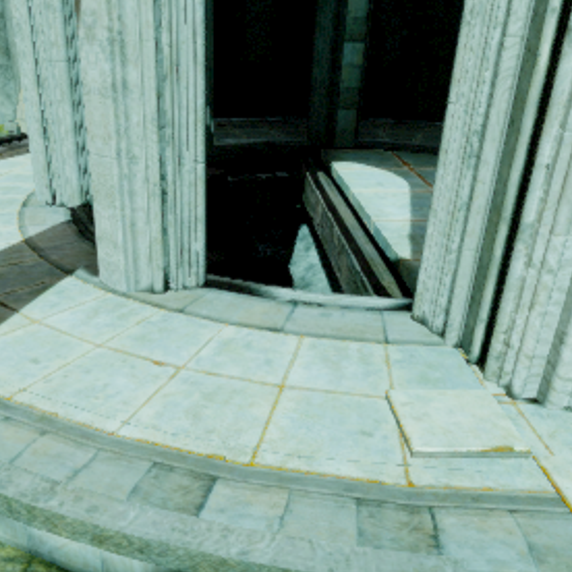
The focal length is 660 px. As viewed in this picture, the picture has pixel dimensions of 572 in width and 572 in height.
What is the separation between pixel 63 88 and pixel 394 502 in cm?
732

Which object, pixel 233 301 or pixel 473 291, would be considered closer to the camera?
pixel 473 291

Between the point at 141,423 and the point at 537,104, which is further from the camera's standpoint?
the point at 537,104

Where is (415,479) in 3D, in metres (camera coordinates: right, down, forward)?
(0.82, 1.26, 4.21)

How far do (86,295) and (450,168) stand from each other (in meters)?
3.63

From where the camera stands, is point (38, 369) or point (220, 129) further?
point (220, 129)

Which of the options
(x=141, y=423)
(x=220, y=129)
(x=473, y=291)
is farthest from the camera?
(x=220, y=129)

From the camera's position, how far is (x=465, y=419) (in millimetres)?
4786

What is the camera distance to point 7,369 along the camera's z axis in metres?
5.20

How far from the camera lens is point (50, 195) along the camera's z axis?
31.6 ft

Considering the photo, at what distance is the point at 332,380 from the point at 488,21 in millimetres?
2847

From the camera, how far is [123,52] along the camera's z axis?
6.03 meters

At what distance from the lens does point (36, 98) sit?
30.1 feet

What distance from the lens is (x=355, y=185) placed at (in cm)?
1165

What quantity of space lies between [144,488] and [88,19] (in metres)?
4.17

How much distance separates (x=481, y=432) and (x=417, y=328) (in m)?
1.80

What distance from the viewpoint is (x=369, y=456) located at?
441 centimetres

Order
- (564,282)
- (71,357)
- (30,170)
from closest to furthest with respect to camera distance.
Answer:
(564,282) → (71,357) → (30,170)

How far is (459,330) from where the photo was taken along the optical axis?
19.6 ft

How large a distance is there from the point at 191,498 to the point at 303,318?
2833 mm

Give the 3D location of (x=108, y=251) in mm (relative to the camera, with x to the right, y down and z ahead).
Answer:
(-1828, -316, 6747)

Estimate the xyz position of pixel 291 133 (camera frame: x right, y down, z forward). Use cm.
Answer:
(2, -325, 1564)

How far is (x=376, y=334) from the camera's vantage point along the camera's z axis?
6.18 meters
